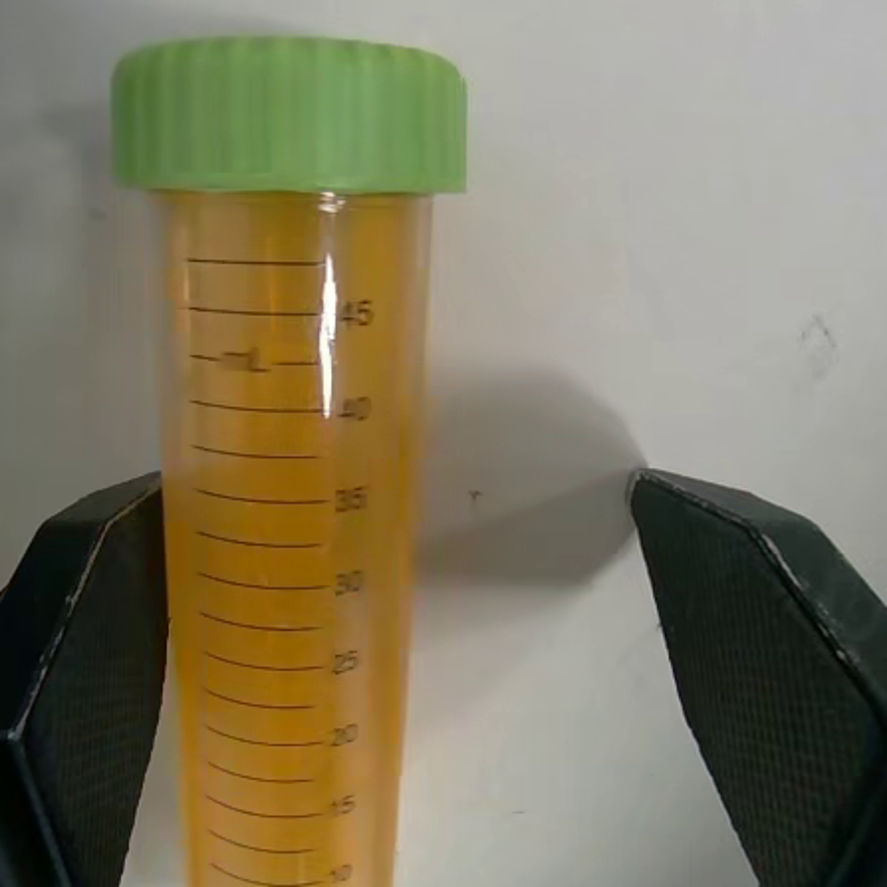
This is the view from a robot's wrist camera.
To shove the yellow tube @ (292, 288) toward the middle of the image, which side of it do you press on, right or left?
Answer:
left
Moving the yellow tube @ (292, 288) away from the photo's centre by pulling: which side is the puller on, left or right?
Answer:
left
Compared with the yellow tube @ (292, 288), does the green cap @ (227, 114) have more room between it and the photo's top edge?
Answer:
no
